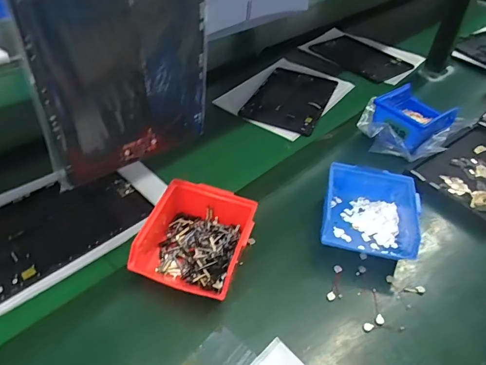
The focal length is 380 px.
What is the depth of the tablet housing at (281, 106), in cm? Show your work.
Edges: (238, 115), (337, 82)
Actual size ≈ 22.5 cm
Size in pixels = √((337 - 238)² + (115 - 82)²) = 104 px
Depth = focal length · actual size / size in pixels = 380 · 22.5 / 104 = 82.2 cm
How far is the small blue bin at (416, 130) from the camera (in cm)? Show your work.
Edges: (372, 121), (457, 109)
Actual size ≈ 16.0 cm
Size in pixels = √((457 - 372)² + (121 - 109)²) = 86 px
Depth = focal length · actual size / size in pixels = 380 · 16.0 / 86 = 70.7 cm
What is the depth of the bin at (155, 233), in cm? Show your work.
Edges: (212, 186), (172, 287)
Actual size ≈ 14.0 cm
Size in pixels = √((212 - 172)² + (287 - 186)²) = 109 px
Depth = focal length · actual size / size in pixels = 380 · 14.0 / 109 = 48.8 cm
